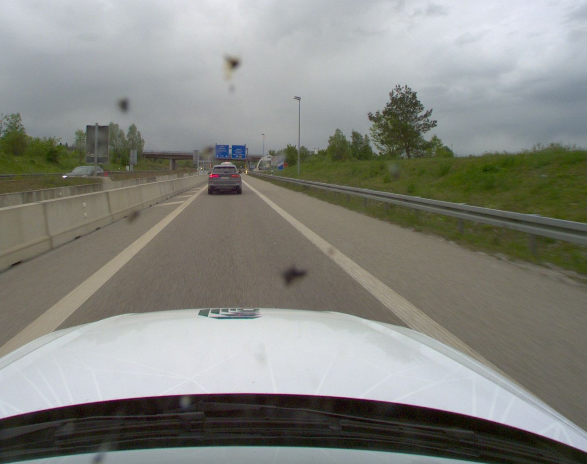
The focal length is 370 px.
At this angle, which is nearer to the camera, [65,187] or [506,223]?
[506,223]

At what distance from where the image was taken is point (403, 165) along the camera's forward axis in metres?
28.0

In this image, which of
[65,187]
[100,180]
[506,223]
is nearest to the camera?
[506,223]

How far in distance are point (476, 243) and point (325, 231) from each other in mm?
2988

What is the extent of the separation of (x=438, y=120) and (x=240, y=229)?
103 feet

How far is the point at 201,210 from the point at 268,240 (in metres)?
5.93

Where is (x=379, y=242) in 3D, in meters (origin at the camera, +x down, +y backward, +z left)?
(0.16, -8.10, -1.64)

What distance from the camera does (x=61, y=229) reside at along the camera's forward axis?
22.9 feet

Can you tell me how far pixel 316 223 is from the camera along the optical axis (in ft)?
34.6

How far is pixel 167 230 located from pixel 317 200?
976cm

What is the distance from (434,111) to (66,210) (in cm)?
3619

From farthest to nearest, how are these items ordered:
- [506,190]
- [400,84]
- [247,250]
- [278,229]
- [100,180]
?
[400,84] > [100,180] > [506,190] > [278,229] > [247,250]

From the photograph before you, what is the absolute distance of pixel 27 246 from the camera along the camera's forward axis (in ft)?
18.8

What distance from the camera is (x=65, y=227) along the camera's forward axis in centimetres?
715

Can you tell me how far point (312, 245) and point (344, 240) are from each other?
3.03 feet

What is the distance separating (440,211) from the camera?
9582mm

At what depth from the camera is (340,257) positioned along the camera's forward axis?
666cm

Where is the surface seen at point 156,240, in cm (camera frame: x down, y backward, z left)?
(21, -775, 296)

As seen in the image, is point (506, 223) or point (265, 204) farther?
point (265, 204)

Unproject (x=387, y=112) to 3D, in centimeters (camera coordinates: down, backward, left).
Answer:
(-1146, -3696, -878)

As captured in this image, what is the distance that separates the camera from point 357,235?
8977 mm

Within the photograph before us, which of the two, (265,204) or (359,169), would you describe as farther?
(359,169)

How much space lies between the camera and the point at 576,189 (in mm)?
13121
